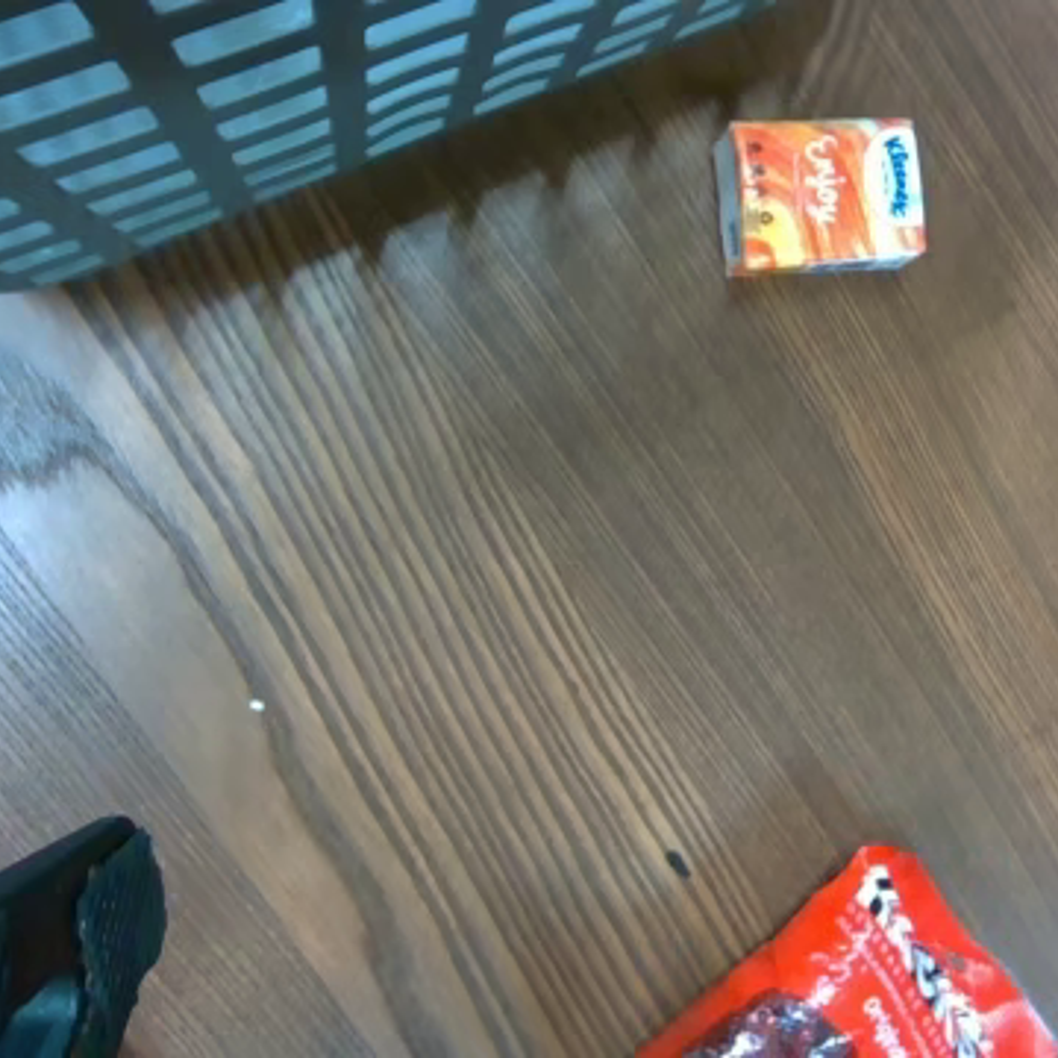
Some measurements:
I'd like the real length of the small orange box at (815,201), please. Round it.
The longest side of the small orange box at (815,201) is approximately 3 in.

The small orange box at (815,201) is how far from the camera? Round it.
The range from the camera to the small orange box at (815,201) is 14 in.

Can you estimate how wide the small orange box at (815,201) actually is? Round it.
The small orange box at (815,201) has a width of 2 in.

